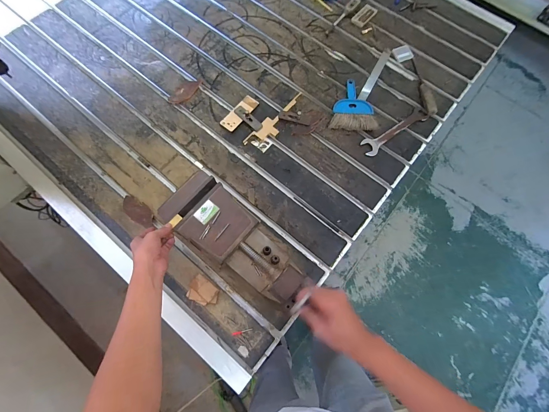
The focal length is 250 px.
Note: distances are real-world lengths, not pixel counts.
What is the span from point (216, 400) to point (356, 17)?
67.57 inches

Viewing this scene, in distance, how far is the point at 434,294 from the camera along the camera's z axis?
4.461 feet

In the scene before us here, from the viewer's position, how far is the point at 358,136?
0.768 m

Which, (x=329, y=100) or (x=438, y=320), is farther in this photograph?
(x=438, y=320)

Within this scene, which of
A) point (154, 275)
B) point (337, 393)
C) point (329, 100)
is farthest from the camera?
point (329, 100)

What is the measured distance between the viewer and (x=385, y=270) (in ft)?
4.551

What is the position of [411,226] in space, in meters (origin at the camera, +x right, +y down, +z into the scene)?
(0.791, 0.119, 1.454)

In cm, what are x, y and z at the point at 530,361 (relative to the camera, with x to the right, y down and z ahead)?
(130.1, 79.0, 128.1)

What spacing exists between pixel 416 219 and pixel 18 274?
214.6cm

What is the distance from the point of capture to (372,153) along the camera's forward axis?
74.4 cm

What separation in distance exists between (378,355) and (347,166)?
0.492 meters

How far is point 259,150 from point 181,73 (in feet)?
1.231

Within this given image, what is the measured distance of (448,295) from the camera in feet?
4.461

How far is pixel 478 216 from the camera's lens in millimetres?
1500

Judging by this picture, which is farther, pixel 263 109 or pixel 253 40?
pixel 253 40

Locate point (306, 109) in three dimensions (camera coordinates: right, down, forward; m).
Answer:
(0.099, -0.299, 0.782)

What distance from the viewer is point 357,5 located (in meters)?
0.910

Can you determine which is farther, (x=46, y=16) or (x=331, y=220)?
(x=46, y=16)

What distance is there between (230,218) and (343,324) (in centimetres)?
31.0

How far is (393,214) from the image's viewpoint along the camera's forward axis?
1468 millimetres

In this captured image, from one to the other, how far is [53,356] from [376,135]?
53.94 inches

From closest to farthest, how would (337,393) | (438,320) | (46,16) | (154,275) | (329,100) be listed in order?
1. (154,275)
2. (337,393)
3. (329,100)
4. (46,16)
5. (438,320)

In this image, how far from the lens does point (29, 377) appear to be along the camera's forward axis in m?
0.805
